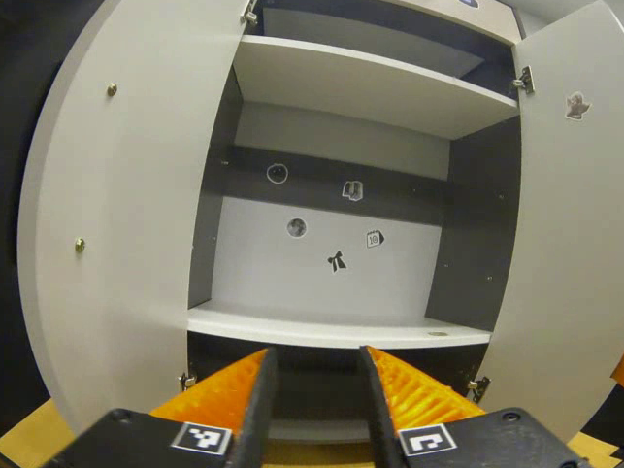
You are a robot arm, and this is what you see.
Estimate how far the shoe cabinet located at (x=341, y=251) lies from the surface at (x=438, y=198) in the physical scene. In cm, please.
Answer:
26.0 cm.
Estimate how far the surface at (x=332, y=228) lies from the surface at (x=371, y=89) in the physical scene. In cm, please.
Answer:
31.4 cm.
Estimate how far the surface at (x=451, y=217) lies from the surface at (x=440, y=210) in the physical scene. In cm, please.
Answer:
5.0 cm.
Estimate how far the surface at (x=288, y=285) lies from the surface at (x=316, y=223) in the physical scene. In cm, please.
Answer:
15.4 cm.
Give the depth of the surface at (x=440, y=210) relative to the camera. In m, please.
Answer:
0.656 m.
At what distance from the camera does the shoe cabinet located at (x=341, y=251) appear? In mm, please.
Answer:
633 mm.
